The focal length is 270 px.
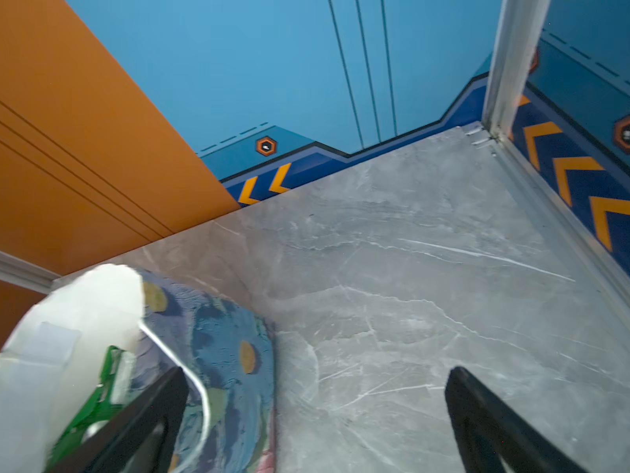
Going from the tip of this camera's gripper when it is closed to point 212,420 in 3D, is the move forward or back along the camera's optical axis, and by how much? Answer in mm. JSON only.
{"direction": "forward", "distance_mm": 139}

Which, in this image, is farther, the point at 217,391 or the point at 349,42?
the point at 349,42

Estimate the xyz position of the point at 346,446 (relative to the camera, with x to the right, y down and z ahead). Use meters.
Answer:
(0.040, 0.251, 0.348)

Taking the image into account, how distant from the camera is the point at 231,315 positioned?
0.333m

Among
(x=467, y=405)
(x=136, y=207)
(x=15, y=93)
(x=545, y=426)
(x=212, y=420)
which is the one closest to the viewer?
(x=467, y=405)

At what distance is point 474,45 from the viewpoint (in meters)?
0.444

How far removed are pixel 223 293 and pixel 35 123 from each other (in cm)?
41.8

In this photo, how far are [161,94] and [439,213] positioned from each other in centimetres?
50.7

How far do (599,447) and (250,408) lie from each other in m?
0.366

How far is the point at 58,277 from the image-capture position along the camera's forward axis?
0.770 m

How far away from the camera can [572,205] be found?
436mm

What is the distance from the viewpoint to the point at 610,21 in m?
0.303

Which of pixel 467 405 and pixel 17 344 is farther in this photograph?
pixel 17 344

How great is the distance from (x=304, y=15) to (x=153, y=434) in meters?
0.467

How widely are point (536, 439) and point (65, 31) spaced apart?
1.903ft

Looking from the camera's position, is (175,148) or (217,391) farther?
(175,148)

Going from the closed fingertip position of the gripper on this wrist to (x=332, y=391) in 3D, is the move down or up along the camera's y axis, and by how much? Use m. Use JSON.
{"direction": "down", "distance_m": 0.157}

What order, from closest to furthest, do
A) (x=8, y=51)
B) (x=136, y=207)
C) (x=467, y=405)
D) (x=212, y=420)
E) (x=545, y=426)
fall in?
(x=467, y=405)
(x=212, y=420)
(x=545, y=426)
(x=8, y=51)
(x=136, y=207)

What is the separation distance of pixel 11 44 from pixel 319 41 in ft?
1.417

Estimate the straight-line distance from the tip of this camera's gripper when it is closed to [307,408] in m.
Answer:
0.338

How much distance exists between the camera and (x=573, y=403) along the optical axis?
300mm

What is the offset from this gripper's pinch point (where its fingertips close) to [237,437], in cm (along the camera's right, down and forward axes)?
(-7.6, 14.0, 17.4)

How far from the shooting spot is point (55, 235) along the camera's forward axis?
650mm

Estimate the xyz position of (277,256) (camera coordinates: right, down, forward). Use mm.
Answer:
(-75, 37, 532)

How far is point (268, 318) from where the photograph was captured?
1.543 feet

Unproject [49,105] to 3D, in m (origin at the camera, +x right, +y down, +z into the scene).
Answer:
(-0.433, -0.199, 0.427)

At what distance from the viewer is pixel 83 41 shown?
36.8cm
